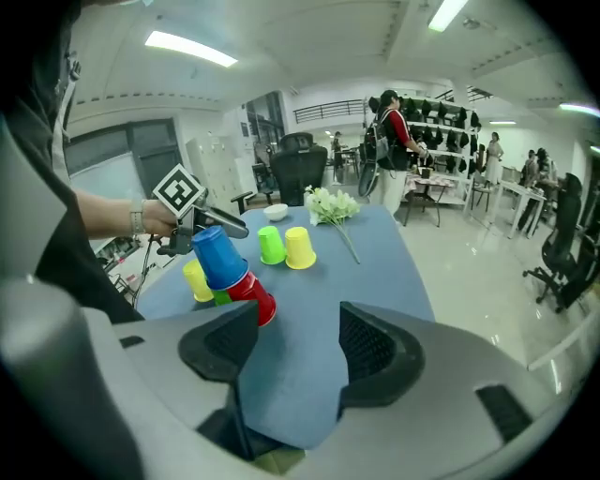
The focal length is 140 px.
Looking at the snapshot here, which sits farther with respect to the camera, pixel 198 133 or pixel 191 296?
pixel 198 133

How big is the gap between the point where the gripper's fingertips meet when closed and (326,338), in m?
0.130

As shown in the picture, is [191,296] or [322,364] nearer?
[322,364]

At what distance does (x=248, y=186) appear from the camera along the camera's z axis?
3.530m

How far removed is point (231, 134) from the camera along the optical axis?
3241 mm

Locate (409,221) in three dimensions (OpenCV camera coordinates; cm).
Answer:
(158.8, -18.4, 174.9)

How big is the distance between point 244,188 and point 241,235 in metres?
3.548

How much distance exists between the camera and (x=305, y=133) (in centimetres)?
97.8

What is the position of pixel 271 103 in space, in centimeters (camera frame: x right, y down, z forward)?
(-113.0, -524.8, 441.0)

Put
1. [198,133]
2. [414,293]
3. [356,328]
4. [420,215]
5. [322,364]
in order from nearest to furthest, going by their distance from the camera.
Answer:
1. [356,328]
2. [322,364]
3. [414,293]
4. [420,215]
5. [198,133]

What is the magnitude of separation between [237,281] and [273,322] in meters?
0.095

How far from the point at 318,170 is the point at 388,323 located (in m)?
1.289

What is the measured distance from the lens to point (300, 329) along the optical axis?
0.642 feet

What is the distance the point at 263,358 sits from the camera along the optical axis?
6.32 inches

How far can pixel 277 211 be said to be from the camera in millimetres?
544

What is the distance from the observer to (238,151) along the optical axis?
137.47 inches

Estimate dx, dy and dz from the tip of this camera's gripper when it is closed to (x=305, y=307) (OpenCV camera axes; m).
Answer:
(0.017, 0.074, 0.124)

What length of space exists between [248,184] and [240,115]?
236.9cm

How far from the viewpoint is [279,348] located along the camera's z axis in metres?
0.173

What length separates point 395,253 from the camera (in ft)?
0.981

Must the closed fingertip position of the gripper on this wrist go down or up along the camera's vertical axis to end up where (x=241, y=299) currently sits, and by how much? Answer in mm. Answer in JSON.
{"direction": "down", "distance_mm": 41}

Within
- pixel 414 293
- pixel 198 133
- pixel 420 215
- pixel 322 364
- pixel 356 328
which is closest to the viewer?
pixel 356 328

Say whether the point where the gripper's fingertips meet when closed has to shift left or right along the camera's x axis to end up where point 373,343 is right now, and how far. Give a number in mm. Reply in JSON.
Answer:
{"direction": "right", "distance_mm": 43}

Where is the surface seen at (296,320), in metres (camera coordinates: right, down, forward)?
(-0.005, 0.141, 0.211)

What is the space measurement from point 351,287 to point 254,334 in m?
0.212

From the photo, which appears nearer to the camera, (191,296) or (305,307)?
(305,307)

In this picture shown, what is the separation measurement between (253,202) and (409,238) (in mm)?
3582
